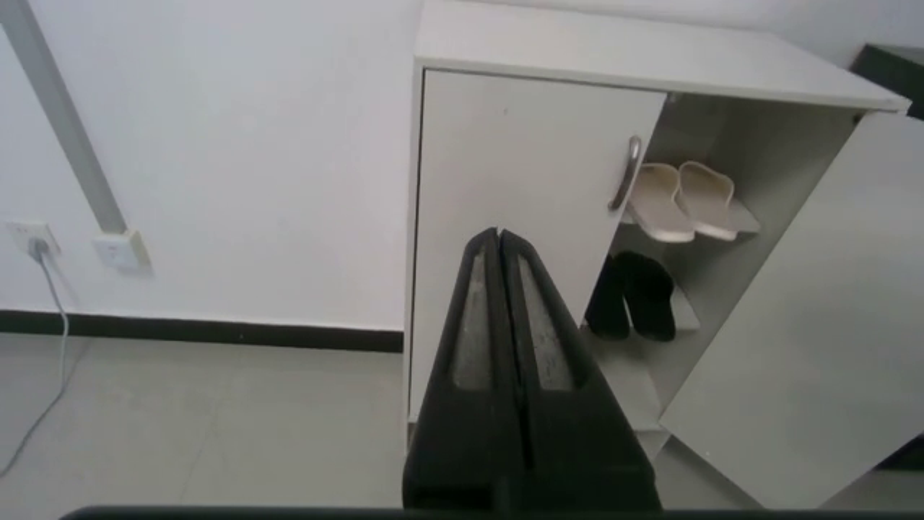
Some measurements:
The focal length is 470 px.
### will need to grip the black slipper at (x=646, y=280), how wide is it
3 inches.

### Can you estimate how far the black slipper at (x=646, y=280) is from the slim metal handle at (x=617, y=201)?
13 inches.

